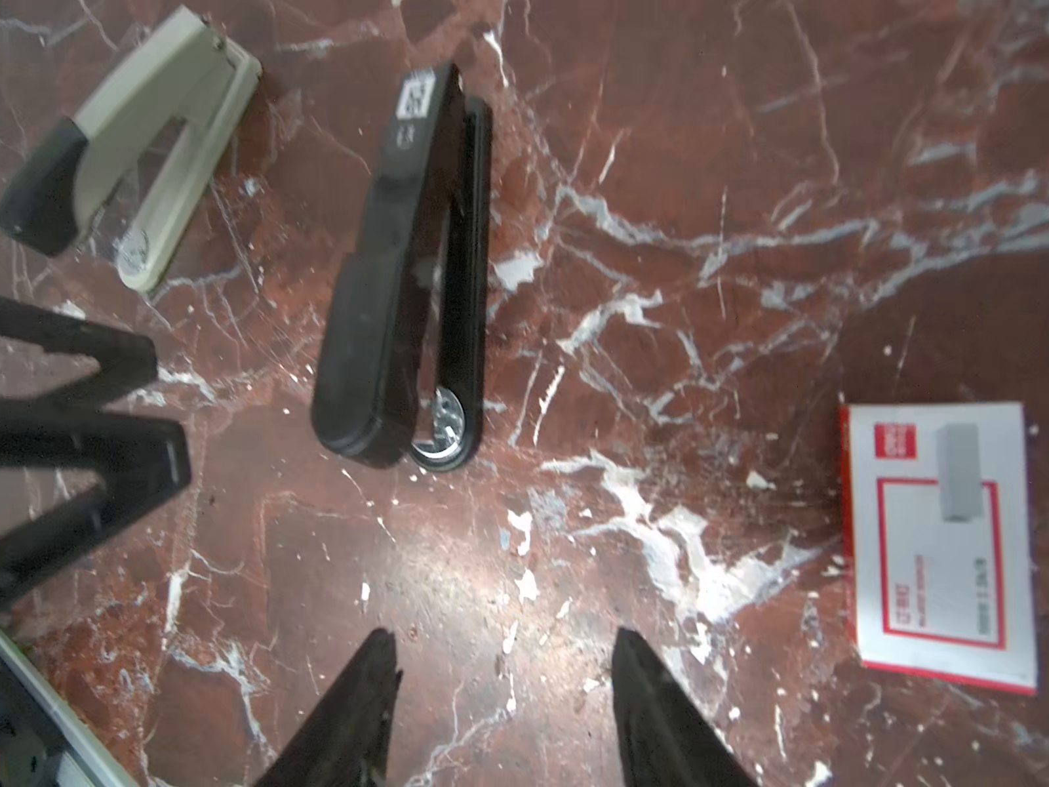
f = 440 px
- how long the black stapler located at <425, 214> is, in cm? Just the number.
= 14.3
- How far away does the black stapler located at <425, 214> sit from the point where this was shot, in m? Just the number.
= 0.155
